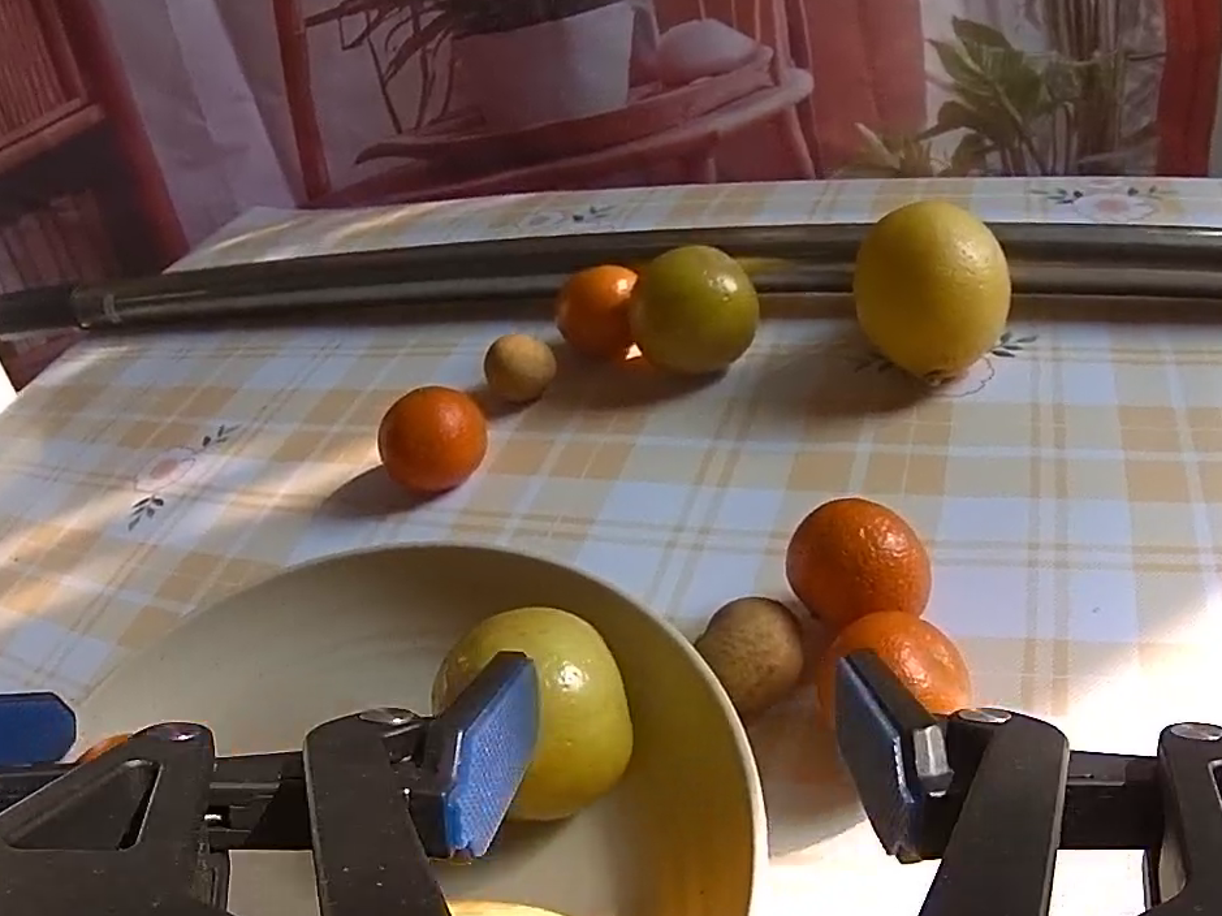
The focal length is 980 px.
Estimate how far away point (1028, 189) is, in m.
0.455
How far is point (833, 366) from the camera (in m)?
0.350
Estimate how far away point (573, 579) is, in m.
0.242
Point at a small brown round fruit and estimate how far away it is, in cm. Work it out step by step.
Location: (748, 639)
Opposite edges: (727, 604), (787, 696)
Apparent span = sqrt((787 - 727)**2 + (696 - 604)**2) = 110 px
Actual span ~ 2.6 cm
Distance = focal length * actual span / apparent span = 980 * 2.6 / 110 = 23.2 cm
